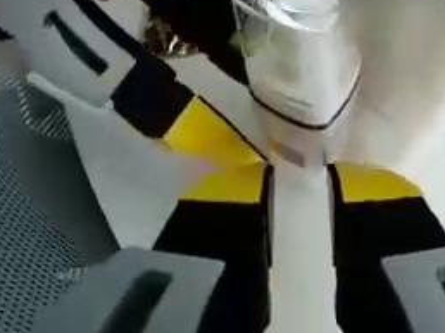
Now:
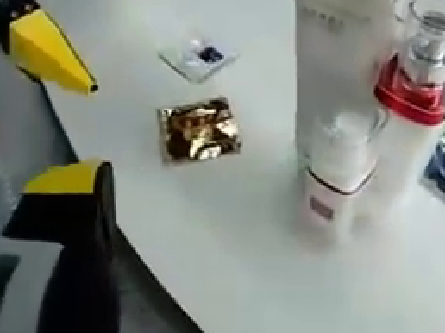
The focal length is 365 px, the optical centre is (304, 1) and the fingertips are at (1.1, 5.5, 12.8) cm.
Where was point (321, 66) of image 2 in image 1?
out of view
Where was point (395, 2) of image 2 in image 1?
out of view
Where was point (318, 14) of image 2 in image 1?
out of view
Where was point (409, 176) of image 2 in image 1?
[444, 106]
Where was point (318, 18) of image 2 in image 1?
out of view
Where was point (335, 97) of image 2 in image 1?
out of view
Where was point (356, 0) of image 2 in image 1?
out of view
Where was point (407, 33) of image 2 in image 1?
out of view
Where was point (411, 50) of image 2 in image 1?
out of view
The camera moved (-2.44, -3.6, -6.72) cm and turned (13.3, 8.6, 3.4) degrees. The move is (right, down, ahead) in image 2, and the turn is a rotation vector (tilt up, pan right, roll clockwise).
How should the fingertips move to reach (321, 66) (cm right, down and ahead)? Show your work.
Match in image 1: out of view, so can't triangulate
Estimated depth ≈ 18.5 cm
Right of the camera = (x - centre x) · depth / focal length = (321 - 304) · 18.5 / 365 = 0.9 cm
Down from the camera = (y - centre y) · depth / focal length = (66 - 1) · 18.5 / 365 = 3.3 cm
From the fingertips = (right, down, depth) - fingertips = (0.9, 3.3, 18.5) - (1.1, 5.5, 12.8) = (-0.2, -2.2, 5.7) cm
Between the fingers? no
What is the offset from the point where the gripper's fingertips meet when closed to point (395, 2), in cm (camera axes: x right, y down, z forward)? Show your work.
Match in image 1: out of view, so can't triangulate
Estimated depth ≈ 15.2 cm
Right of the camera = (x - centre x) · depth / focal length = (395 - 304) · 15.2 / 365 = 3.8 cm
Down from the camera = (y - centre y) · depth / focal length = (2 - 1) · 15.2 / 365 = 0.0 cm
From the fingertips = (right, down, depth) - fingertips = (3.8, 0.0, 15.2) - (1.1, 5.5, 12.8) = (2.7, -5.5, 2.4) cm
Between the fingers? no
